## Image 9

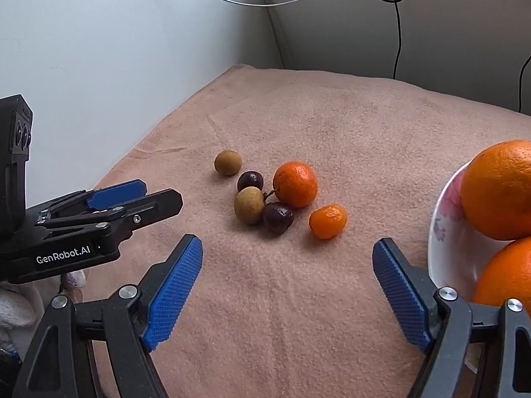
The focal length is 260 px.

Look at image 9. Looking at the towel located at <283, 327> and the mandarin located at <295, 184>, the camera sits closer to the towel.
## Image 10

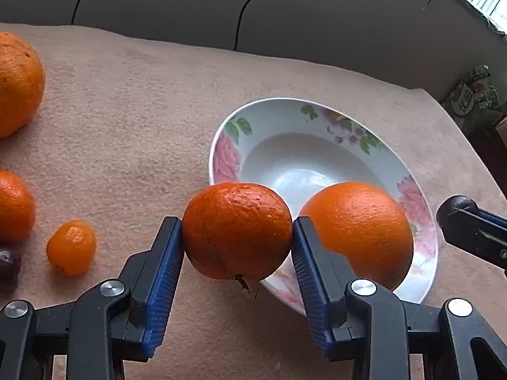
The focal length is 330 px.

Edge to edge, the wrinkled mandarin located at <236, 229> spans four centimetres.
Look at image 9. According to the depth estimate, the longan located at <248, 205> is twenty centimetres from the camera.
